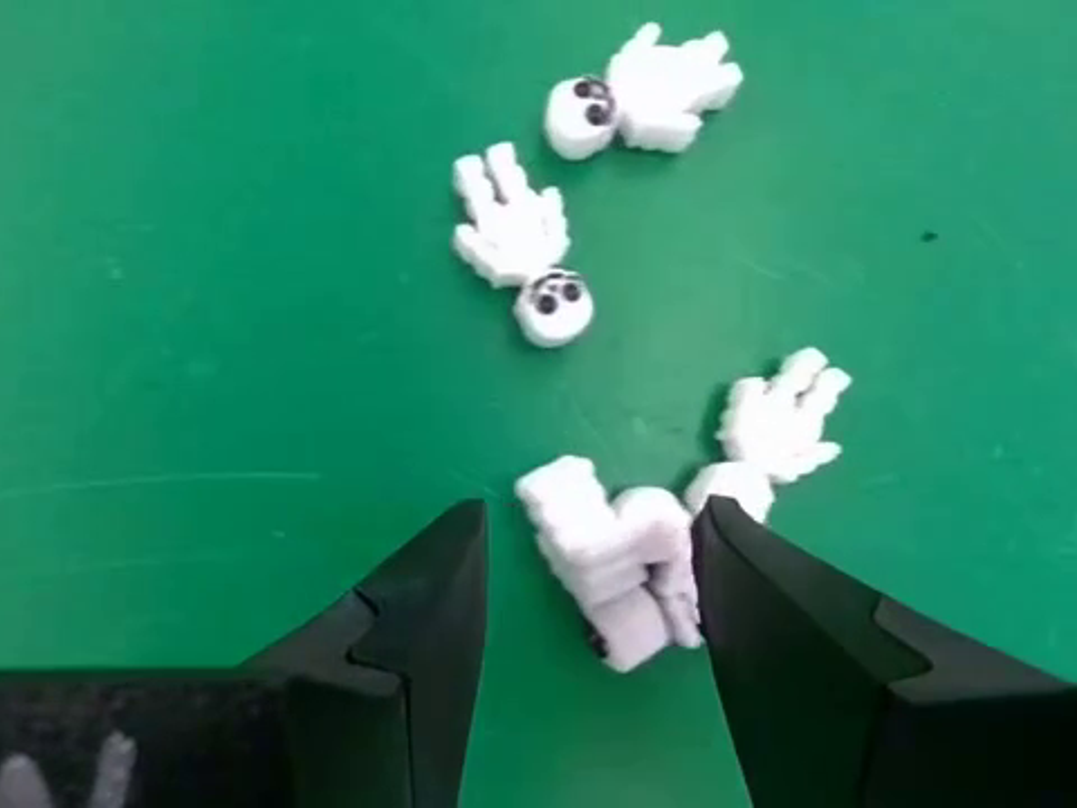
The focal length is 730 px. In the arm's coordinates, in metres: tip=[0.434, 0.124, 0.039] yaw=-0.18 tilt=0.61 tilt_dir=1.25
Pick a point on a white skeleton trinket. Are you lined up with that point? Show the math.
White skeleton trinket: at (611, 562)
Where the gripper would land if lowered straight down: (592, 531)
Gap right in the image ≈ 0.003 m
Gap up in the image ≈ -0.005 m
Image right, in the arm's axes = (cos(yaw), sin(yaw)) = (cos(-0.18), sin(-0.18)) = (0.984, -0.179)
Image up, in the arm's axes = (-sin(yaw), cos(yaw)) = (0.179, 0.984)
Move = gap right * image right + gap up * image up = 0.003 * (0.984, -0.179) + (-0.005) * (0.179, 0.984) = (0.002, -0.005) m
Target = tip + move = (0.434, 0.124) + (0.002, -0.005) = (0.436, 0.119) m
Length of the move = sqrt(0.002^2 + (-0.005)^2) = 0.005 m
Lined up (within 0.02 m)? 0.005 < 0.02, so yes
